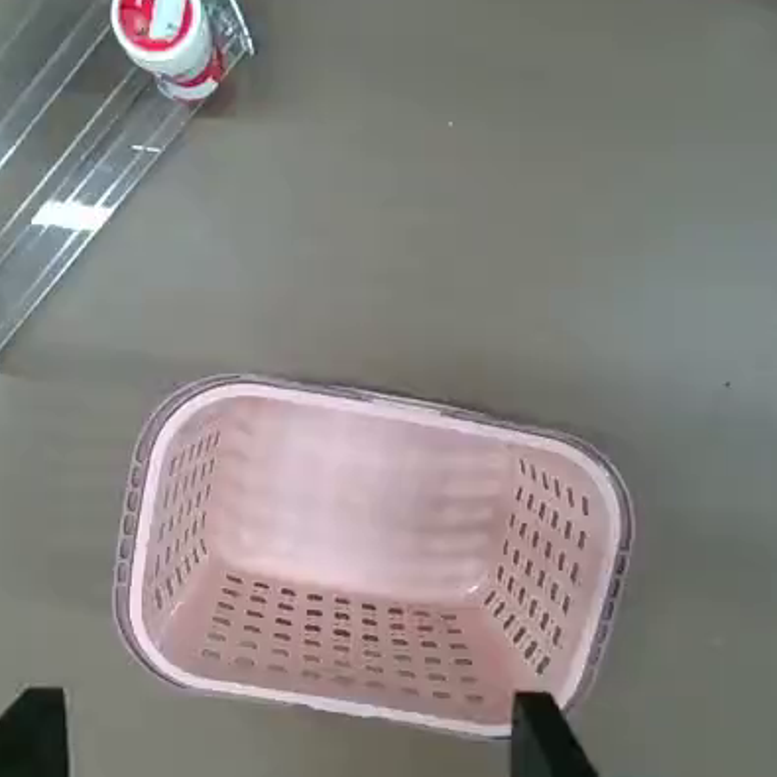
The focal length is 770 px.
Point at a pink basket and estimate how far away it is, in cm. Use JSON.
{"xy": [345, 551], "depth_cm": 62.7}
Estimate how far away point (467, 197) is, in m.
0.584
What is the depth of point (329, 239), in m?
0.588
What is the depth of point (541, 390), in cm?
61.3
